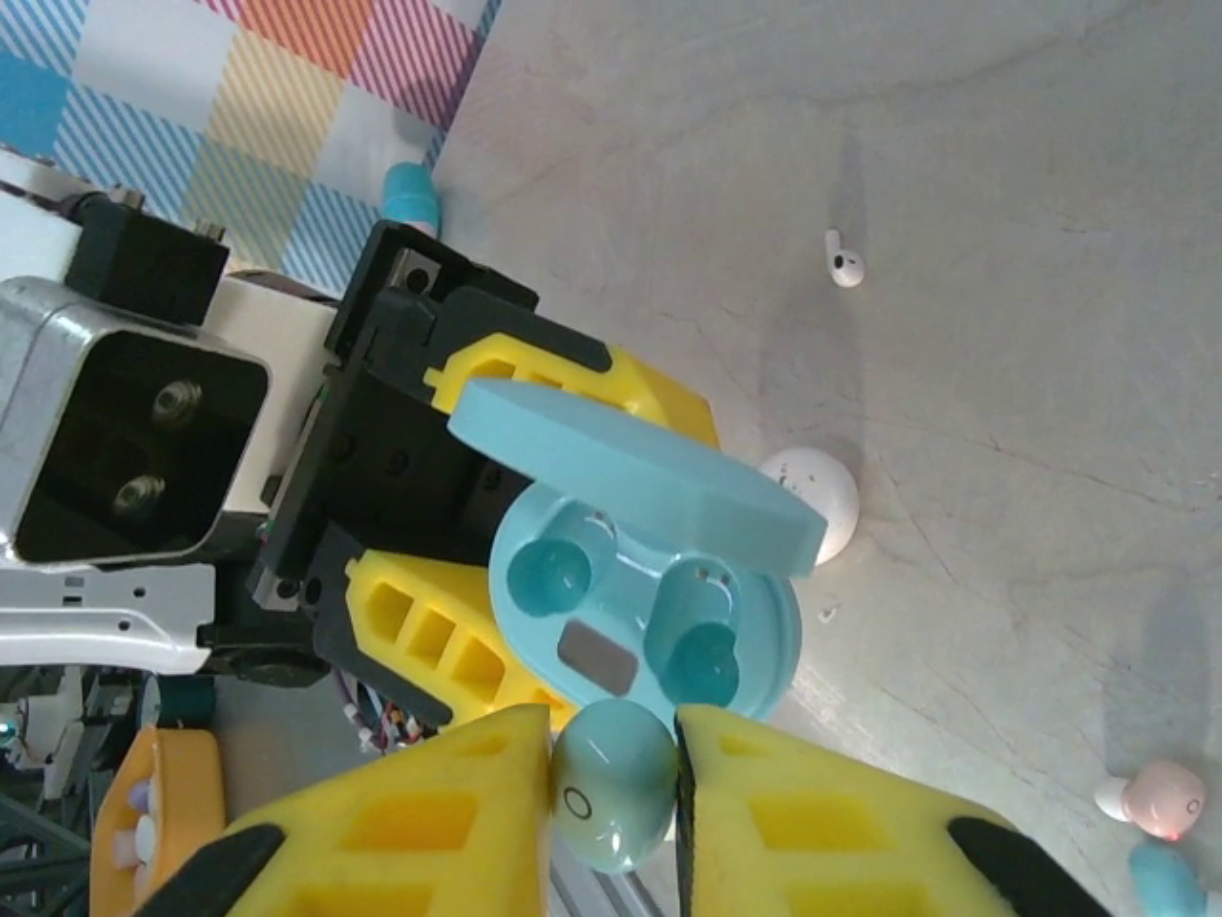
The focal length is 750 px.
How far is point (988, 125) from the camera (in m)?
0.290
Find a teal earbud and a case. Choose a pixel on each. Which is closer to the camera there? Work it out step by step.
Teal earbud: at (617, 784), depth: about 8.2 cm
Case: at (640, 614), depth: about 12.5 cm
Compare the depths: 8.2 < 12.5
Answer: teal earbud
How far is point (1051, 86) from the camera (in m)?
0.275
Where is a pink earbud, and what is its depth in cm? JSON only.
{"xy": [1159, 797], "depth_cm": 21.0}
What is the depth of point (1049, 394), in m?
0.259
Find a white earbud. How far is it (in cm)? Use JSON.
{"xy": [842, 258], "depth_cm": 31.4}
